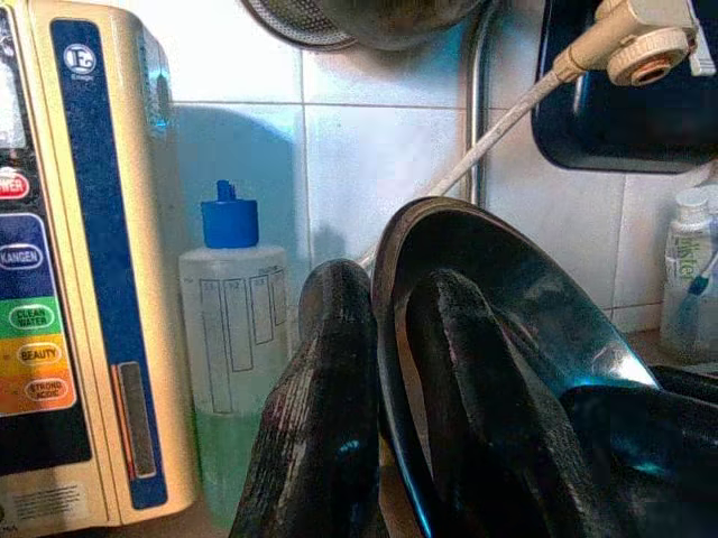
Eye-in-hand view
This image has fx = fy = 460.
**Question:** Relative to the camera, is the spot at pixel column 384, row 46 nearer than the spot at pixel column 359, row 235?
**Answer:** Yes

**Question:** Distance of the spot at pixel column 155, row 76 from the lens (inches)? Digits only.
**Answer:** 9.6

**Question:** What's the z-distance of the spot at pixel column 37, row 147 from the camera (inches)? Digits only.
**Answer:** 8.0

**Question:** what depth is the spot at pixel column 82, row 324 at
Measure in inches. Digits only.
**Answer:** 8.9

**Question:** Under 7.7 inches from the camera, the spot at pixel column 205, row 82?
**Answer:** No

